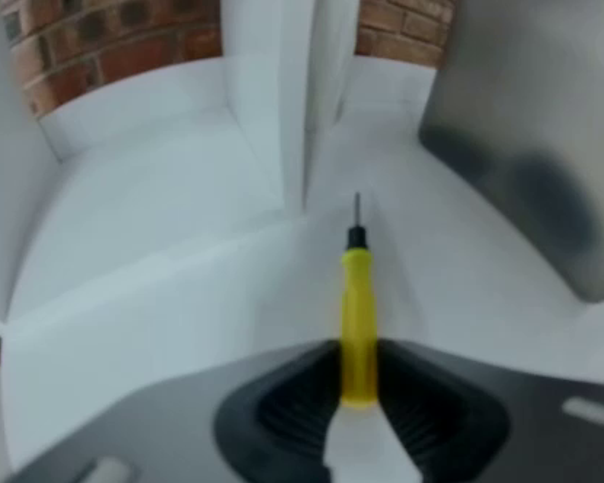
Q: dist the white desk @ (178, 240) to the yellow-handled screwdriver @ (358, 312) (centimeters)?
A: Straight line: 12.8 centimeters.
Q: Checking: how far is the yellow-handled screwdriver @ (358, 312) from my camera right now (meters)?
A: It's roughly 0.108 meters from the lens.
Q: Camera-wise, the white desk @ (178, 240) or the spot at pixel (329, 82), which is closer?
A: The white desk @ (178, 240), I think.
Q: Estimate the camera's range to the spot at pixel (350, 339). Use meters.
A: 0.104 meters, roughly.
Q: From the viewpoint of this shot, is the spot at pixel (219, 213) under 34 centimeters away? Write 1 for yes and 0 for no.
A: 1
